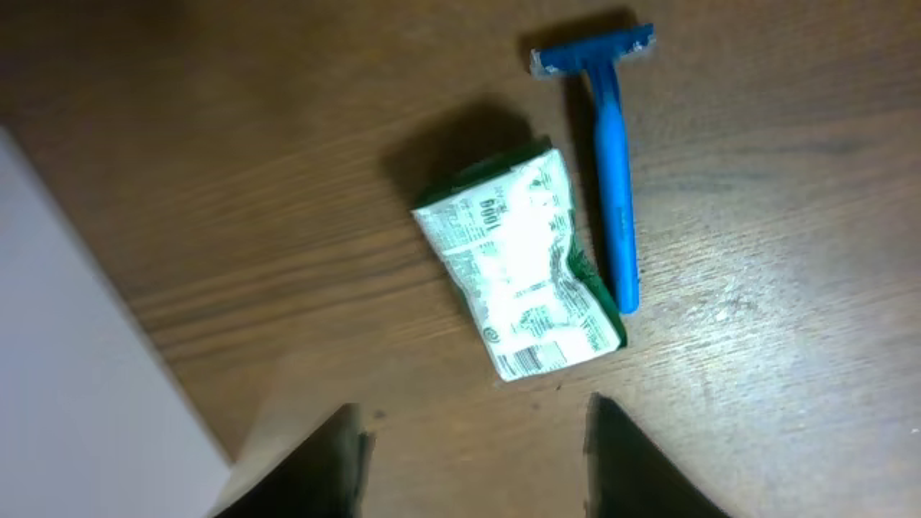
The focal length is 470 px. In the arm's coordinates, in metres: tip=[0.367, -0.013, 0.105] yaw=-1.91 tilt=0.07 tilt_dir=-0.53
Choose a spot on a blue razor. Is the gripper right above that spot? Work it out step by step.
Blue razor: at (590, 55)
Where the gripper would land: (454, 271)
Offset right in the picture ~ 0.047 m
Offset up in the picture ~ 0.076 m
Picture right, in the arm's axes = (cos(yaw), sin(yaw)) = (cos(-1.91), sin(-1.91)) = (-0.333, -0.943)
Picture up, in the arm's axes = (-sin(yaw), cos(yaw)) = (0.943, -0.333)
Move = offset right * picture right + offset up * picture up = 0.047 * (-0.333, -0.943) + 0.076 * (0.943, -0.333) = (0.056, -0.070) m
Target = tip + move = (0.367, -0.013) + (0.056, -0.070) = (0.423, -0.083) m
Length of the move = sqrt(0.056**2 + (-0.070)**2) = 0.090 m
Lined up (within 0.02 m)? 0.090 >= 0.02, so no
